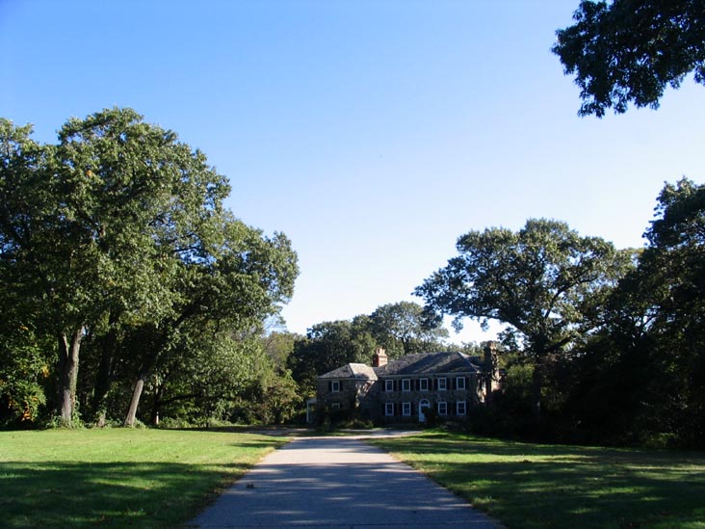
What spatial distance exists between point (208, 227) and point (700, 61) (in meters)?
27.7

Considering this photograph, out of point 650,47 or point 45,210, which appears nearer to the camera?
point 650,47

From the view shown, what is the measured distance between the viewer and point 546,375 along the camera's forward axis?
44938 mm

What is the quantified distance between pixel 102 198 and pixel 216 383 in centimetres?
2556

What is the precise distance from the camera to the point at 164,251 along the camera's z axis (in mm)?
32875

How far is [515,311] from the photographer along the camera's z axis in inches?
1882

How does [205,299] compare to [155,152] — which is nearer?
[155,152]

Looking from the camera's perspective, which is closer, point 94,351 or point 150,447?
point 150,447

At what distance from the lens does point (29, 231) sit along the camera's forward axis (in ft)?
100

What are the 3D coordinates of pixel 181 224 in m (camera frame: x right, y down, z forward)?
(-9.51, -2.20, 32.28)

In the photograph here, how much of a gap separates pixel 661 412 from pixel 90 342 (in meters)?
39.4

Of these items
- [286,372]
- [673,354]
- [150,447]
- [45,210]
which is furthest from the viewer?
[286,372]

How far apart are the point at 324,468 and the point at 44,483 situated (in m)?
6.89

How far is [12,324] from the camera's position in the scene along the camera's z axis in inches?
1375

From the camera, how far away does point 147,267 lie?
1180 inches

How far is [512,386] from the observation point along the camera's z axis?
173 feet

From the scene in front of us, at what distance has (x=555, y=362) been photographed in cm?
4462

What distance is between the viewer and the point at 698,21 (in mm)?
10094

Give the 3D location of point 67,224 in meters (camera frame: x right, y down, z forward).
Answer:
(-14.59, -2.07, 29.75)

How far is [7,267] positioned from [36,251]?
5.56 feet

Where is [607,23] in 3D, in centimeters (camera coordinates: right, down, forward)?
(470, -445, 1072)

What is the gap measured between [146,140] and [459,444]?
22881 millimetres

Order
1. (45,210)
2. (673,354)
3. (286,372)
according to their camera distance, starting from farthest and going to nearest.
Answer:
(286,372), (673,354), (45,210)
